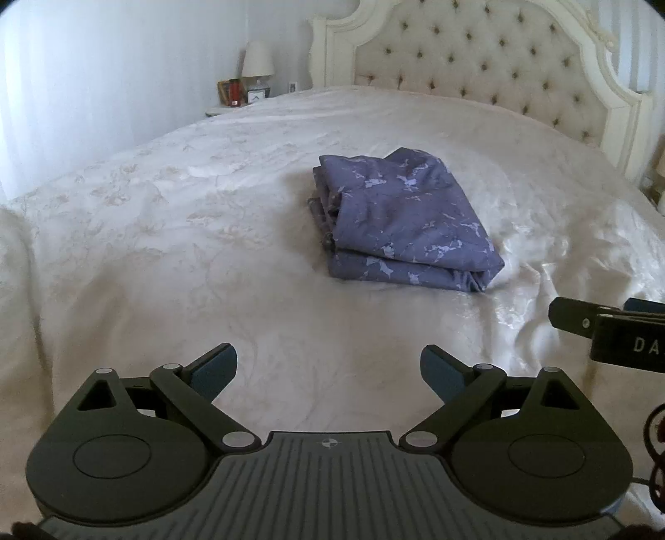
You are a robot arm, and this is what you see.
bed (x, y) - (166, 258)
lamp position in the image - (258, 62)
